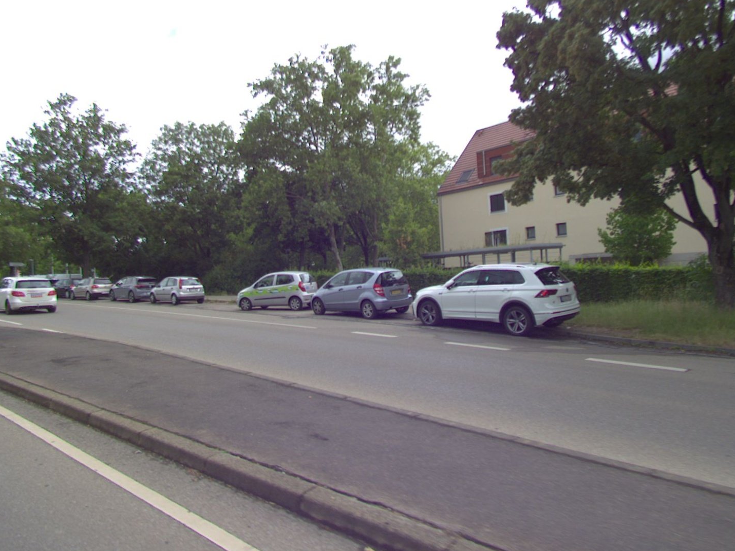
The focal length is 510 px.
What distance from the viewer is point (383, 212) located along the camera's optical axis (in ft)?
130

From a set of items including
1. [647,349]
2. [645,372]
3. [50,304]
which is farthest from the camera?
[50,304]

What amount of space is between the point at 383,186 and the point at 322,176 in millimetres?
6316

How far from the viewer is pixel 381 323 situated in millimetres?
16572

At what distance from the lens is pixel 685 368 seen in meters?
8.29

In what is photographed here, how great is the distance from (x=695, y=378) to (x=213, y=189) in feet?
129

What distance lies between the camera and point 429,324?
1436cm

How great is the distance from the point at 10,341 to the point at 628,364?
1280cm

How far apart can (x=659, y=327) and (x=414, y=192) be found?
35883 mm

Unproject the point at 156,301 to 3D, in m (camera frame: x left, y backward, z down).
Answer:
(11.64, -27.82, 1.38)

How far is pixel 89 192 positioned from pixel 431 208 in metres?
33.6

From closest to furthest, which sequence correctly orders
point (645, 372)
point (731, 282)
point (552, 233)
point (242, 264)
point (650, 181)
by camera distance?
point (645, 372) < point (650, 181) < point (731, 282) < point (552, 233) < point (242, 264)

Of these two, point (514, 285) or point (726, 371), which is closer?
point (726, 371)

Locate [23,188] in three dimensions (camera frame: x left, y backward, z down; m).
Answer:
(27.51, -39.63, -6.80)

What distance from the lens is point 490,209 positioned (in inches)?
1609

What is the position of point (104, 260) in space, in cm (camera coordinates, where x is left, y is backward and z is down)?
(2722, -5164, -150)

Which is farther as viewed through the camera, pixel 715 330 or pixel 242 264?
pixel 242 264

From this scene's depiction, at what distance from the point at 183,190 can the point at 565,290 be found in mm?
35344

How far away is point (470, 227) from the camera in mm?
42272

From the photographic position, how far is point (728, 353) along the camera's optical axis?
957 cm

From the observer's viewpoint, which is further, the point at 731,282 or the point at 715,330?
the point at 731,282

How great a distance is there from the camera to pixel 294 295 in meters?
20.4

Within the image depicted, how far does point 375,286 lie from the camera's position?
1638 centimetres
